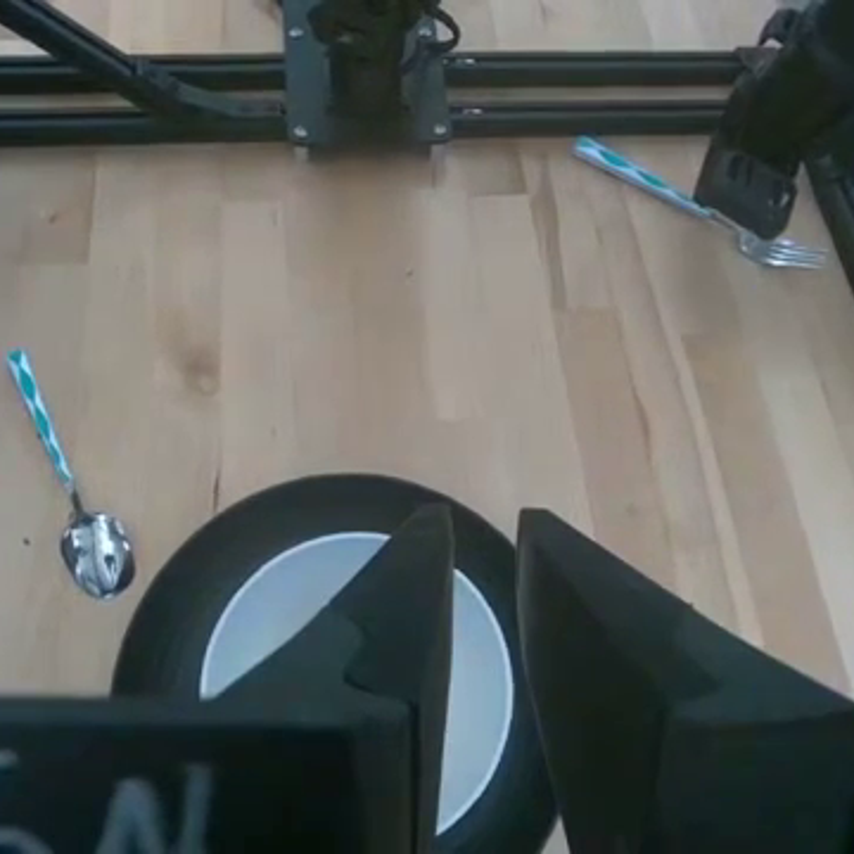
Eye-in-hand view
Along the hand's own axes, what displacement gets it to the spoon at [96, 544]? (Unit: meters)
Measured from the fingertips in the gripper's own frame, the spoon at [96, 544] lies 0.204 meters to the left, 0.175 meters down and 0.314 meters forward.
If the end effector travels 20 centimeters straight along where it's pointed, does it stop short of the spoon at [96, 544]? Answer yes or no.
yes
